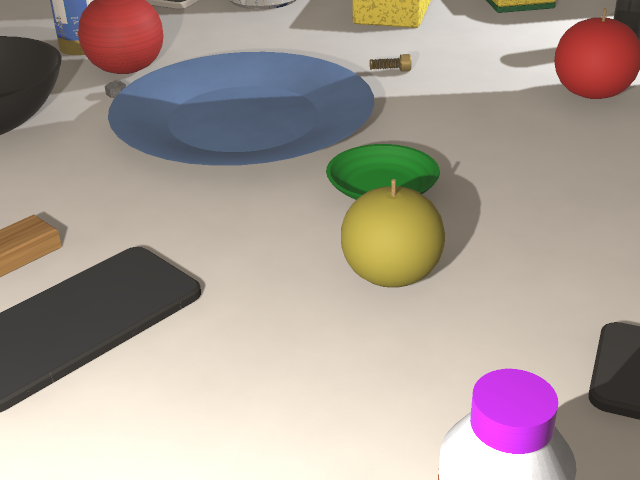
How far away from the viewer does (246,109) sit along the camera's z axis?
2.470 ft

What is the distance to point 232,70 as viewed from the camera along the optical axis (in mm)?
805

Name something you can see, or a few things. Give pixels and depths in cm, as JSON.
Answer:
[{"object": "plate", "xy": [241, 108], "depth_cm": 75.5}, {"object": "bolt", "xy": [392, 63], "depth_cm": 81.2}]

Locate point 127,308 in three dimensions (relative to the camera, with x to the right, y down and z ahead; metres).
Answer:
(-0.112, 0.040, 0.522)

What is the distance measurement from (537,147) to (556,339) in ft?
0.757

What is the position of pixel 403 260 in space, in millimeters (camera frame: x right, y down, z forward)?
(48, 12, 513)

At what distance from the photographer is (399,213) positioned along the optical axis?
1.685 ft

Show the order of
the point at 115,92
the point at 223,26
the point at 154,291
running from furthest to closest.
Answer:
the point at 223,26, the point at 115,92, the point at 154,291

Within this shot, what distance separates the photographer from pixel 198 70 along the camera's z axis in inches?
31.54

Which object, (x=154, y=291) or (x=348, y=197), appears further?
(x=348, y=197)

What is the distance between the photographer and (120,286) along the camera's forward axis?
0.541 meters

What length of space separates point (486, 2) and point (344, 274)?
52.3cm

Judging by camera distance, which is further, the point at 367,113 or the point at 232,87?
the point at 232,87

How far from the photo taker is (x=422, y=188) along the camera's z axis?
630mm

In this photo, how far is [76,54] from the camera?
874mm

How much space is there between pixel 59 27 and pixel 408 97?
34.9cm

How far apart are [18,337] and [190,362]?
3.90 inches

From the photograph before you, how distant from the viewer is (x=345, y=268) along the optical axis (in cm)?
56.4
